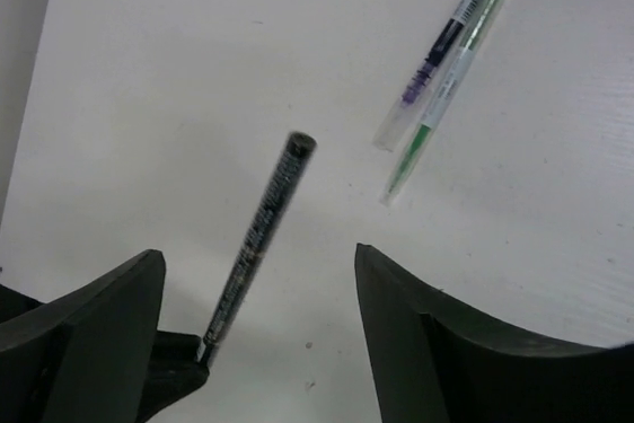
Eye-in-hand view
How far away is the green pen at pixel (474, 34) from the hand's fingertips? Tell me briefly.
Around 19.4cm, I'd say.
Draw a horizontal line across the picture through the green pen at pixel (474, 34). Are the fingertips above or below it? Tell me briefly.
The fingertips appear below the green pen at pixel (474, 34) in the picture.
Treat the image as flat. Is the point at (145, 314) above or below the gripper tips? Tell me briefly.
The point at (145, 314) appears below the gripper tips in the image.
